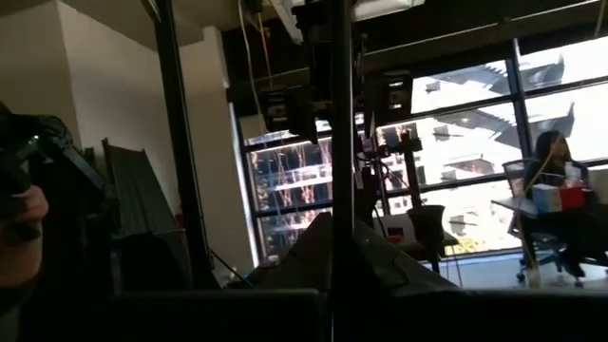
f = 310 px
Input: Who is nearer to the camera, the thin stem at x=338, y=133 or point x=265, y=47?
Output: thin stem at x=338, y=133
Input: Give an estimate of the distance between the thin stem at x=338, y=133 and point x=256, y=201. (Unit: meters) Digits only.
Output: 3.796
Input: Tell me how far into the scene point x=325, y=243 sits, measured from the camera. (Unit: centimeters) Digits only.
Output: 7.9
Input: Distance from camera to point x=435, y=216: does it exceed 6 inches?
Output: Yes.
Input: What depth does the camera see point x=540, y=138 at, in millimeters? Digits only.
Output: 2350
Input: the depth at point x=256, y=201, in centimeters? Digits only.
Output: 380.2
